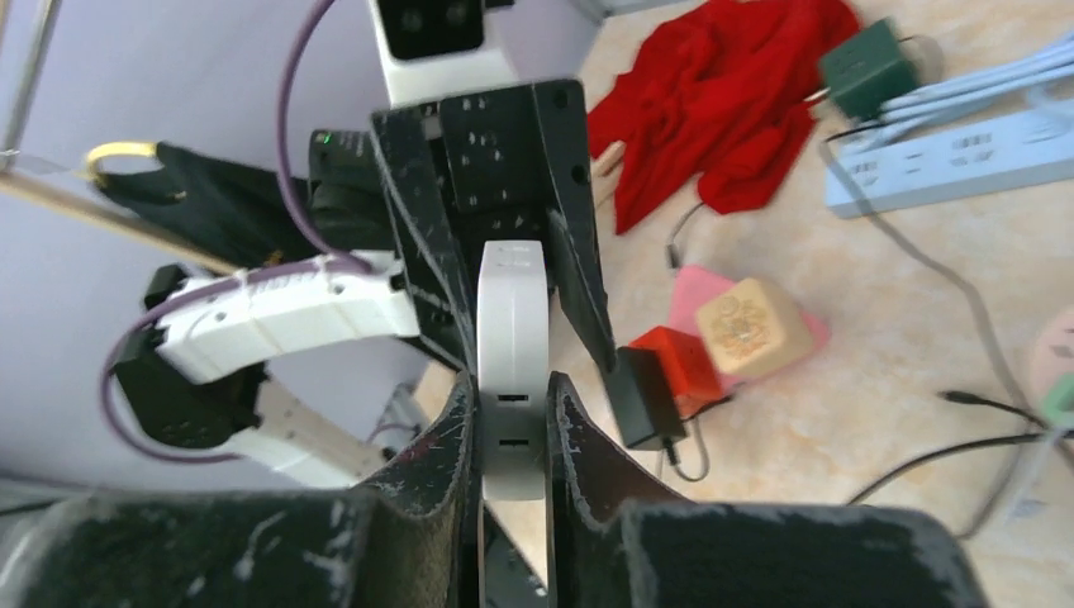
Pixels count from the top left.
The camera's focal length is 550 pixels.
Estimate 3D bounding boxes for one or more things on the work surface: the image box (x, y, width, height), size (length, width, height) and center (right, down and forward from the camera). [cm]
- dark green box: [819, 19, 100, 101]; [5.5, 5.1, 5.8]; [27.8, -17.9, 44.6] cm

